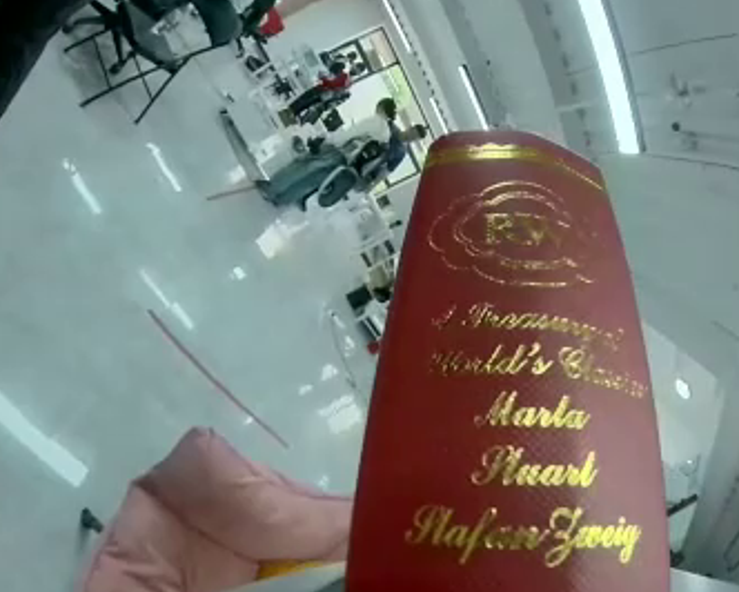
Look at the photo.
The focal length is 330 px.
[request] From the camera, how far is the spot at pixel column 626, row 408 (m)? Just the number.
[reply] 0.05
[request] Compare the spot at pixel column 726, row 319 with the spot at pixel column 410, row 83: which one is closer to the camera?
[reply] spot at pixel column 726, row 319
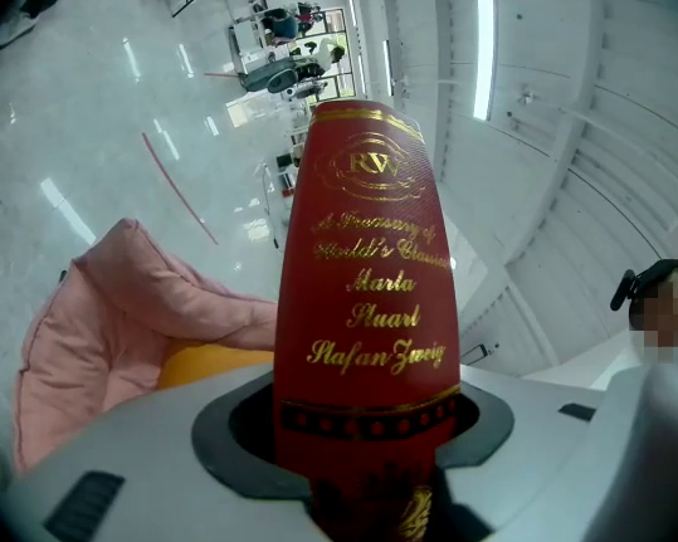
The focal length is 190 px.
[request] From the camera, how far is the spot at pixel column 346, row 157 (m)? Just the number.
[reply] 0.08
[request] Compare the spot at pixel column 473, row 234 with the spot at pixel column 210, row 146: which one is closer to the camera?
[reply] spot at pixel column 210, row 146
